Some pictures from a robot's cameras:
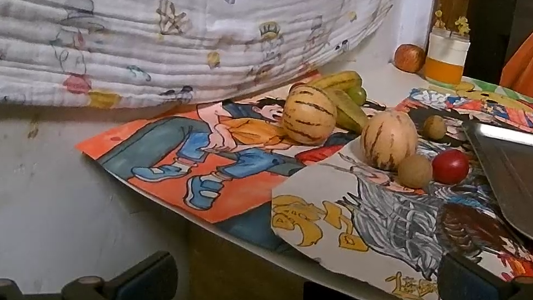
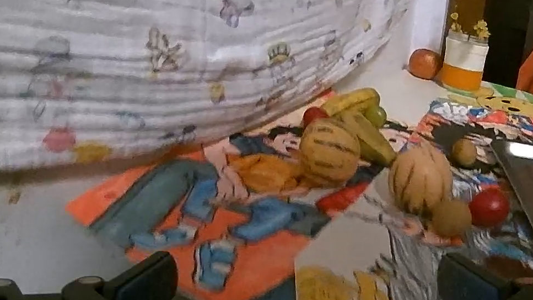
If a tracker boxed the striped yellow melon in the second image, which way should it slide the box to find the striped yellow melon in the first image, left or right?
left

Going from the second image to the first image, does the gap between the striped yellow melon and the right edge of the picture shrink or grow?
grow

